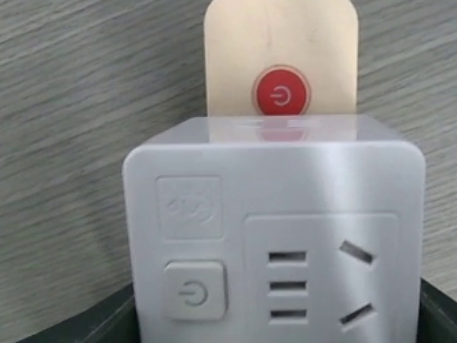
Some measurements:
The gap between the jaw tips and the white plug seen at (274, 267) is about 41 millimetres.
